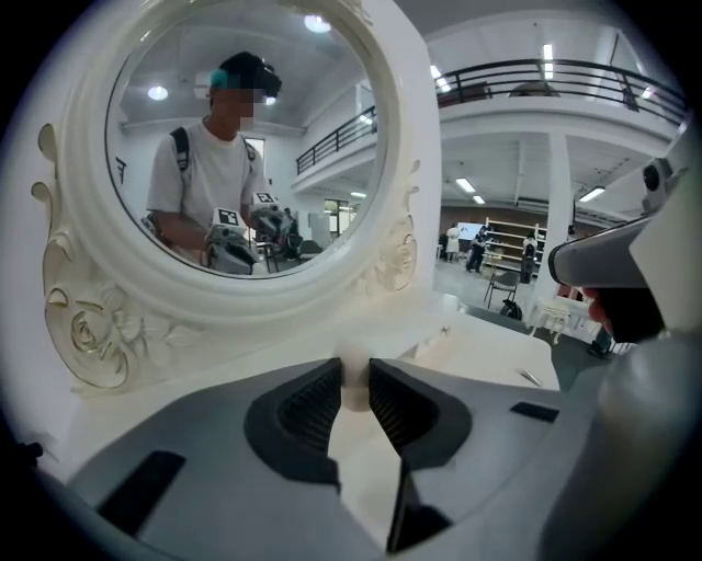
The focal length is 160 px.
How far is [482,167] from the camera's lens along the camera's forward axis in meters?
2.553

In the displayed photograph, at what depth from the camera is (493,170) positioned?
2.518 meters

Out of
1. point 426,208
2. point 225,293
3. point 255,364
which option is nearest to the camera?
point 225,293

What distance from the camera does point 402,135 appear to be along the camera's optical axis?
0.267 metres

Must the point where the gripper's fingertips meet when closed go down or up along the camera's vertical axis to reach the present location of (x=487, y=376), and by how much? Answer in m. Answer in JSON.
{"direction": "down", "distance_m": 0.139}

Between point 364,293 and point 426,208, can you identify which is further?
point 426,208

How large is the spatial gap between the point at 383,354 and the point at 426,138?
618 millimetres

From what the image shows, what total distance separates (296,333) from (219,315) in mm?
114

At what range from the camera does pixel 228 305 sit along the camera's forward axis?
15.8cm

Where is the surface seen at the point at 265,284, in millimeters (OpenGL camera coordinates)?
(-110, -7, -197)

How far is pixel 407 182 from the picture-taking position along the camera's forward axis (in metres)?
0.316

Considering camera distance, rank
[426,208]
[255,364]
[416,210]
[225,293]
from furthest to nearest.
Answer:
[426,208]
[416,210]
[255,364]
[225,293]

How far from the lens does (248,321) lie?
17.7cm

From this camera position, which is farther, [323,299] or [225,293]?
[323,299]

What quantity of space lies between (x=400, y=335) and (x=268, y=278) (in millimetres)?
216

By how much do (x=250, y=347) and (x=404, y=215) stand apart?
37.4cm

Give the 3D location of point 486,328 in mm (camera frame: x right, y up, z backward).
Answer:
(392, -144, -398)

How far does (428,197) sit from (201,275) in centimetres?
59.9

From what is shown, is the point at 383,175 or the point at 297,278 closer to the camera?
the point at 297,278

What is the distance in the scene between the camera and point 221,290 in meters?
0.153

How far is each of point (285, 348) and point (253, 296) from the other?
3.81 inches

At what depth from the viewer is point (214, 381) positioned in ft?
0.499

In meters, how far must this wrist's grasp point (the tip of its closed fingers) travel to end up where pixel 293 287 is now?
0.141

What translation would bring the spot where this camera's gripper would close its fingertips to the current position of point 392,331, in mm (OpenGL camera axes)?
(58, -34, -156)

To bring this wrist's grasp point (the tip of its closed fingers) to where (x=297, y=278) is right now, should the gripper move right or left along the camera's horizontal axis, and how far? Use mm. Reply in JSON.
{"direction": "left", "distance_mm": 84}

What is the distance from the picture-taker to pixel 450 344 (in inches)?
13.83

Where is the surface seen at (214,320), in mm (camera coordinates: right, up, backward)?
(-154, -46, -150)
